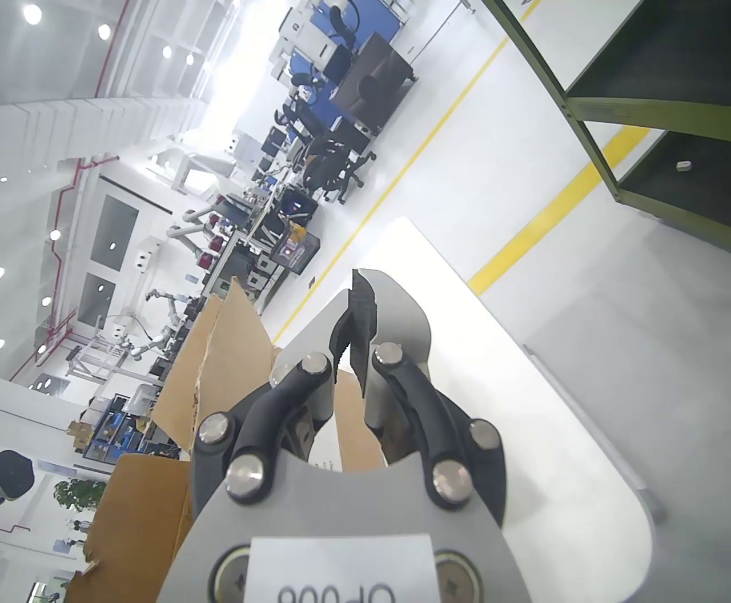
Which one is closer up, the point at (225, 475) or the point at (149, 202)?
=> point at (225, 475)
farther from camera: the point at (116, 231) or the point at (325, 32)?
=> point at (116, 231)
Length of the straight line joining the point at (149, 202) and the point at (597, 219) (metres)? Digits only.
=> 5.48
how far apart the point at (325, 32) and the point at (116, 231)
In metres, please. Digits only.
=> 4.37
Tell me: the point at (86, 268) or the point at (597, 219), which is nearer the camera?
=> point at (597, 219)
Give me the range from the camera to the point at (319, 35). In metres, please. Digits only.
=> 2.71
